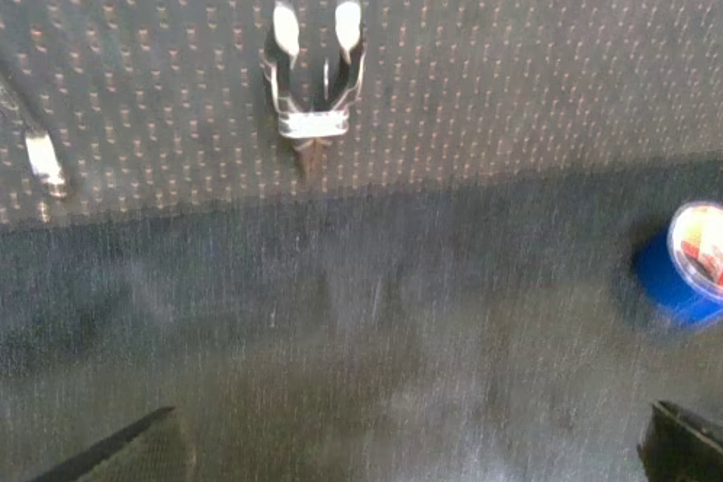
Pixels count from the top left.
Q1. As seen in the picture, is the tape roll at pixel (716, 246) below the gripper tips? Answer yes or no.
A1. No

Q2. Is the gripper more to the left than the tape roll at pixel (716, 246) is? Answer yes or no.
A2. Yes

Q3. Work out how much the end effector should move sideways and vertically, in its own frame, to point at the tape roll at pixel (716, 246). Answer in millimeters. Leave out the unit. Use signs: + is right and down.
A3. 266, 96

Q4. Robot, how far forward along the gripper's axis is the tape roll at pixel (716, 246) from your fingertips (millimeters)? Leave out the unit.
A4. 315

